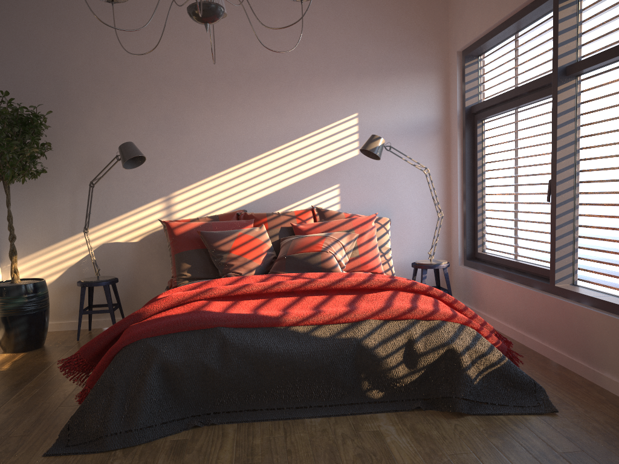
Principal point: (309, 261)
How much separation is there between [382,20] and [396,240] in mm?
2012

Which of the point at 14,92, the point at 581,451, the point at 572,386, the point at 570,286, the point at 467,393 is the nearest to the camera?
the point at 581,451

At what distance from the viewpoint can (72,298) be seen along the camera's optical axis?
4.88m

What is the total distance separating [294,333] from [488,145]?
111 inches

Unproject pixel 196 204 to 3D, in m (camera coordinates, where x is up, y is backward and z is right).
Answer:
(0.52, -4.90, -1.03)

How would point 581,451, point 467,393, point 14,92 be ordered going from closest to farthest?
point 581,451, point 467,393, point 14,92

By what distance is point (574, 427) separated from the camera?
8.21 feet

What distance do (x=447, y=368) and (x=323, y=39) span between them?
334 centimetres

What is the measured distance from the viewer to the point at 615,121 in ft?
9.93

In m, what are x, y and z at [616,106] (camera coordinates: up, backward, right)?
(0.87, -3.01, 1.72)

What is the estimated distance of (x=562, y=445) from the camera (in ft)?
7.66

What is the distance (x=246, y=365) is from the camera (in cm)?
271

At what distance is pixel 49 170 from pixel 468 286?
3.87m

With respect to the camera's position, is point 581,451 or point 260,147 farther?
point 260,147

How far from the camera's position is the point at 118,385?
8.57 feet

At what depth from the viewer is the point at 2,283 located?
425cm

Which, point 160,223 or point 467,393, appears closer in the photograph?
point 467,393

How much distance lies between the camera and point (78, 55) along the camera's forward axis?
4643mm

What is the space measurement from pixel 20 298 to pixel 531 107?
13.4 feet

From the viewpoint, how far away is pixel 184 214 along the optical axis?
16.1 ft

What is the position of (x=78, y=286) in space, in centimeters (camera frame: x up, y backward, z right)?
(-23, -487, -210)

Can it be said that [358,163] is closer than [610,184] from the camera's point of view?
No

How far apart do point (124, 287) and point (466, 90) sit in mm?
3567
